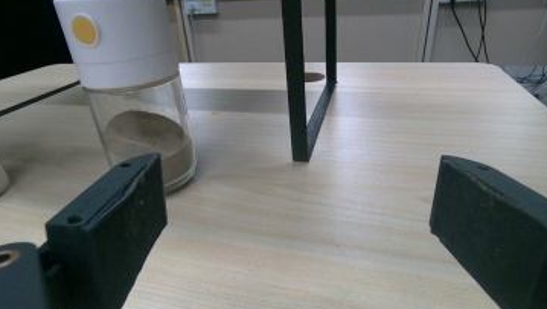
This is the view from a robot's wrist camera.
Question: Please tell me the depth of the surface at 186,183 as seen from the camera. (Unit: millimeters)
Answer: 298

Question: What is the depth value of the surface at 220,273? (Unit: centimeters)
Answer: 20.7

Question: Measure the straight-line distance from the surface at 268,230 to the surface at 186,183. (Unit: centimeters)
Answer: 10.0

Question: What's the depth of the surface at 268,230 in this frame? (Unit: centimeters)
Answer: 23.9

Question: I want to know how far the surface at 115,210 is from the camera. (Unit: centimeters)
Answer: 7.1

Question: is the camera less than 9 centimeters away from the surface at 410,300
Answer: no

